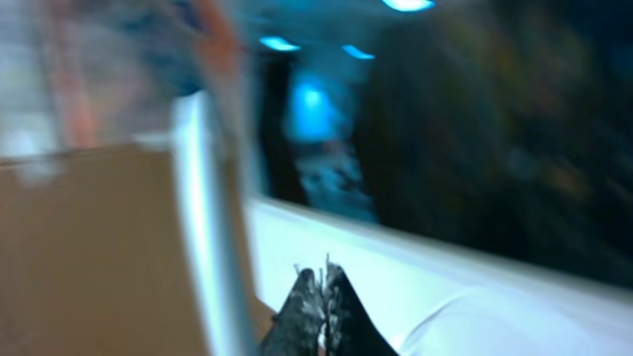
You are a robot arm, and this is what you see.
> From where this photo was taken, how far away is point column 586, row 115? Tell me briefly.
42.3 cm.
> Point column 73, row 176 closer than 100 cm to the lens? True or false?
True.
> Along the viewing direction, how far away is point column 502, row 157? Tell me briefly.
Close to 50.1 cm.
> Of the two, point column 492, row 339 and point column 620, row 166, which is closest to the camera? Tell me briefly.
Point column 620, row 166, by the look of it.
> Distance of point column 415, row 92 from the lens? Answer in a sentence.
The depth is 58.7 cm.
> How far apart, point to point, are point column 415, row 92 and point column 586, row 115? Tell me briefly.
Best guess: 25.1 cm.
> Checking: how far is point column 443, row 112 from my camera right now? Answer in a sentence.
It's about 55.8 cm away.
